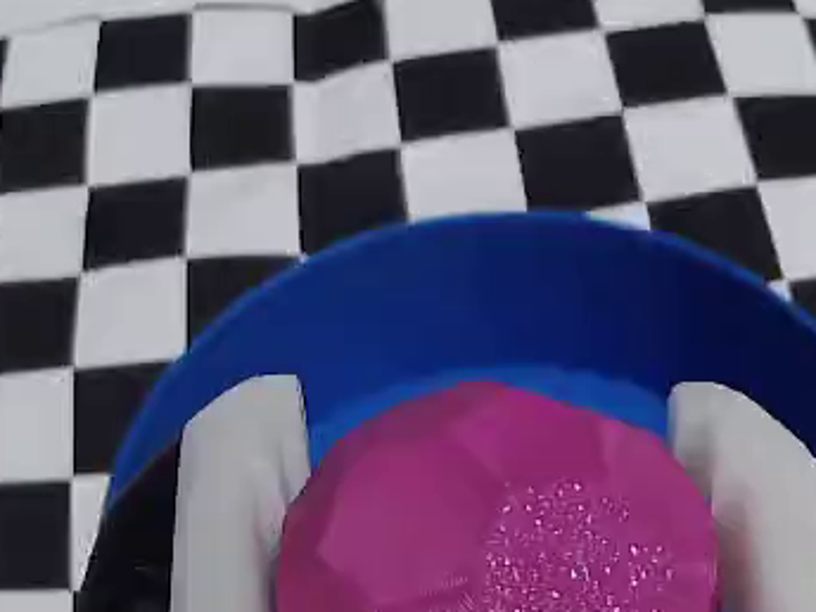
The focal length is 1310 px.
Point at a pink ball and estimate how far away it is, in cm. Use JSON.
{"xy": [496, 584], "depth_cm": 8.3}
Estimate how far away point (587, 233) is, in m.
0.18
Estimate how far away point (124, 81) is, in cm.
24.1
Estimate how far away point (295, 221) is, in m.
0.22
